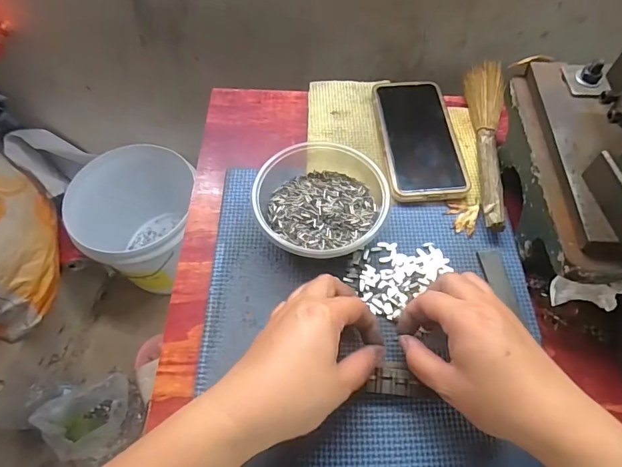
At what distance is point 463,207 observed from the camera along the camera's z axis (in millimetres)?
396

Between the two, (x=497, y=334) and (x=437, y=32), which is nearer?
(x=497, y=334)

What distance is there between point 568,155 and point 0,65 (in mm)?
946

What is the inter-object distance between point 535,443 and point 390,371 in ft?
0.354

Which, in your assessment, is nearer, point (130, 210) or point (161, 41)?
point (161, 41)

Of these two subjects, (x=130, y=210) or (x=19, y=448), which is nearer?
(x=19, y=448)

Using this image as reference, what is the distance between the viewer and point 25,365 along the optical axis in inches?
34.43

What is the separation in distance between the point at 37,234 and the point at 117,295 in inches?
11.22

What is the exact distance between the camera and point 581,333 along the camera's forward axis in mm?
341

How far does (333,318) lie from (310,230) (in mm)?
114

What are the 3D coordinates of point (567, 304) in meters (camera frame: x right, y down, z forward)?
(0.212, 0.059, 0.334)

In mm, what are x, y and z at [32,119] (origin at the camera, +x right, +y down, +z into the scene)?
(-611, -250, 951)

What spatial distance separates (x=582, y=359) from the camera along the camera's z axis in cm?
33.3

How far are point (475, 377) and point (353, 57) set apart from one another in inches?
21.66

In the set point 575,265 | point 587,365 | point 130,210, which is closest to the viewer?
point 575,265

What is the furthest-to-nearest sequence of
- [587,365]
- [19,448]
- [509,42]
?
[19,448]
[509,42]
[587,365]

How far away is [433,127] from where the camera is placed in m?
0.438

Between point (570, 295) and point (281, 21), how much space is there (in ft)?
1.883

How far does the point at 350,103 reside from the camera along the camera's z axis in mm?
472

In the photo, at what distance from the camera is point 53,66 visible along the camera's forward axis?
0.797 metres

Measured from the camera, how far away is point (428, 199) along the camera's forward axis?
1.306ft

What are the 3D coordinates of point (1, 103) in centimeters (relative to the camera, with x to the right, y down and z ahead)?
(-64.1, -26.9, 90.1)

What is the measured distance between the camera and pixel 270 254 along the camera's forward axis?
0.376 m
